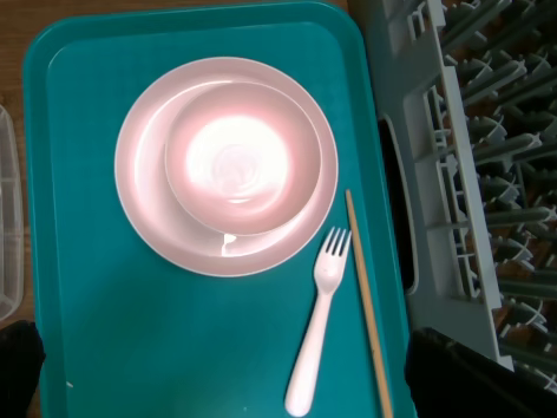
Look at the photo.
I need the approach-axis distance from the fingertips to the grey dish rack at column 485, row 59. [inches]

approx. 11 in

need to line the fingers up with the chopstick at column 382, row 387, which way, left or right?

right

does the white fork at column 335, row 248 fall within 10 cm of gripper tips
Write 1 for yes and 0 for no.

0

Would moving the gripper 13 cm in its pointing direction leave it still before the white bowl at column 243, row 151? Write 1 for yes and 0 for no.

1

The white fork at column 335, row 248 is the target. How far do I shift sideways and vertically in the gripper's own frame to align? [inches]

right 4 in / down 4 in

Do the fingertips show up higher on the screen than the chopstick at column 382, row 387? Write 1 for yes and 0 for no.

1

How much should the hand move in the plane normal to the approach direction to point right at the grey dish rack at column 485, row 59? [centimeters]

right 23 cm / up 4 cm

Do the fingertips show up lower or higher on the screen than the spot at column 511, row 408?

higher

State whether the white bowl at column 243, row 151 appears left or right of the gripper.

right

